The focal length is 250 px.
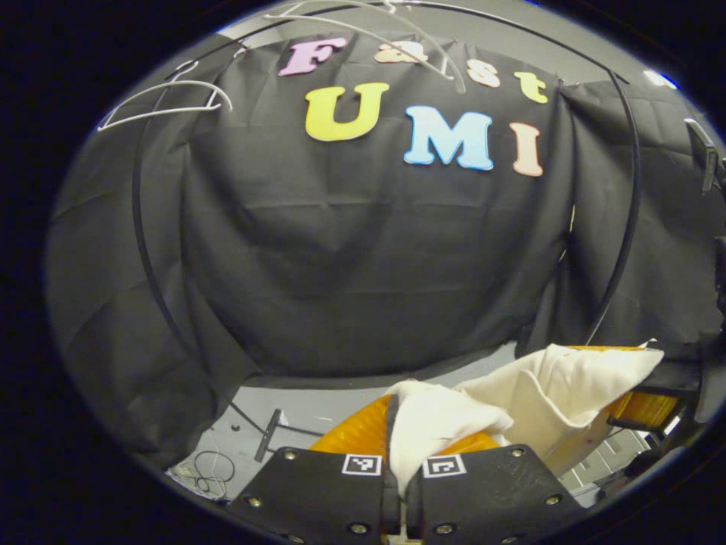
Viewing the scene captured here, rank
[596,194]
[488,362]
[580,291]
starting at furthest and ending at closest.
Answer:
1. [488,362]
2. [580,291]
3. [596,194]

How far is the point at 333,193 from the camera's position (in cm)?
74.5

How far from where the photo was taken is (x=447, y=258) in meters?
0.840

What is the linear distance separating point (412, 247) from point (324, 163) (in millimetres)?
449

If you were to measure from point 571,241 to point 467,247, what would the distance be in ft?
1.935

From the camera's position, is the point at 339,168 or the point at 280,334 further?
the point at 280,334

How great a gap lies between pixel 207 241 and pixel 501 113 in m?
1.227

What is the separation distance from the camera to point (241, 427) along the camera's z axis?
0.760 meters

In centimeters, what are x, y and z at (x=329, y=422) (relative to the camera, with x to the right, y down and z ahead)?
(-17.9, 73.5, 86.0)

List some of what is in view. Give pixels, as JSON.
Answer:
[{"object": "cream cotton garment", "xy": [562, 386]}]

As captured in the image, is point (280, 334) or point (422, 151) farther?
point (280, 334)

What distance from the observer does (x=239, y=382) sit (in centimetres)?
94.1

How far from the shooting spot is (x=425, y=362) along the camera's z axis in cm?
107.0

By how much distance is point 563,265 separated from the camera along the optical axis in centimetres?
88.1

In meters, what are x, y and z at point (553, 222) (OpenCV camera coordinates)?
(0.810, -0.255, 0.787)

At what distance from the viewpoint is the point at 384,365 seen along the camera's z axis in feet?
3.452

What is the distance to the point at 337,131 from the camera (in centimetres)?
70.5

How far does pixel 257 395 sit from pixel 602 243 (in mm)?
1813
